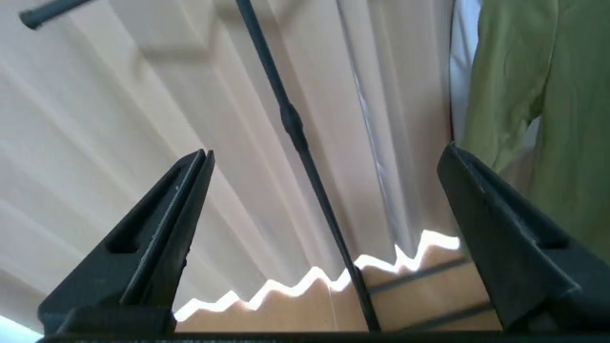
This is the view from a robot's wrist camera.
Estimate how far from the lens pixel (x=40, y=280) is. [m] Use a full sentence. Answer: The camera is separated from pixel (x=40, y=280) by 1.096 meters.
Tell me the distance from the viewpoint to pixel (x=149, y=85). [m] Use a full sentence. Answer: In this image, the depth of pixel (x=149, y=85) is roughly 0.707 meters.
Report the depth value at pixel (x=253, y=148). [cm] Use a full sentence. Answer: Pixel (x=253, y=148) is at a depth of 84.7 centimeters.
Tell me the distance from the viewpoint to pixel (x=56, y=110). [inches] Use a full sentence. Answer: From the viewpoint of this photo, pixel (x=56, y=110) is 28.7 inches away.
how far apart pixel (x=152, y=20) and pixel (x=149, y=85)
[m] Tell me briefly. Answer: Straight-line distance, pixel (x=152, y=20) to pixel (x=149, y=85): 0.143 meters.
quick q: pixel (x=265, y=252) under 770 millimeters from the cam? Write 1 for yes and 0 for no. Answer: 0
